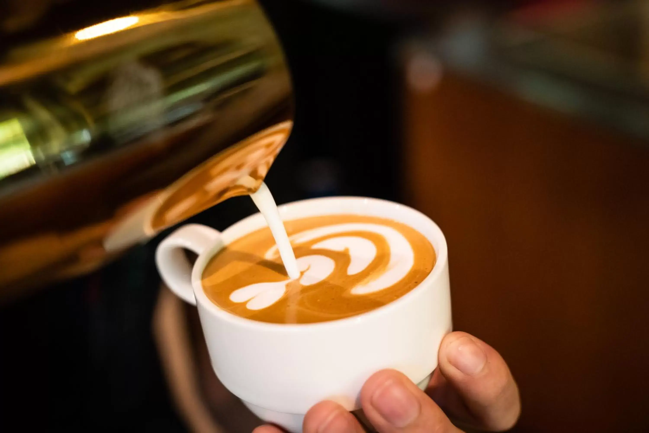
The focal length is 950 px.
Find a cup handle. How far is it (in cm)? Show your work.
Location: (178, 260)
Opposite edges: (171, 289), (196, 224)
Apparent span = sqrt((196 - 171)**2 + (289 - 224)**2) = 70 px
Real span ~ 2.7 cm
Distance = focal length * real span / apparent span = 950 * 2.7 / 70 = 36.6 cm
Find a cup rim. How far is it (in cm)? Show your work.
Location: (331, 323)
Opposite edges: (193, 291), (446, 249)
Apparent span = sqrt((446 - 193)**2 + (291 - 249)**2) = 256 px
Real span ~ 8.7 cm
Distance = focal length * real span / apparent span = 950 * 8.7 / 256 = 32.3 cm
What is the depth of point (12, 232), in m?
0.27
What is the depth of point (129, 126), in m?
0.28
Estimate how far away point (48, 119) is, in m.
0.27
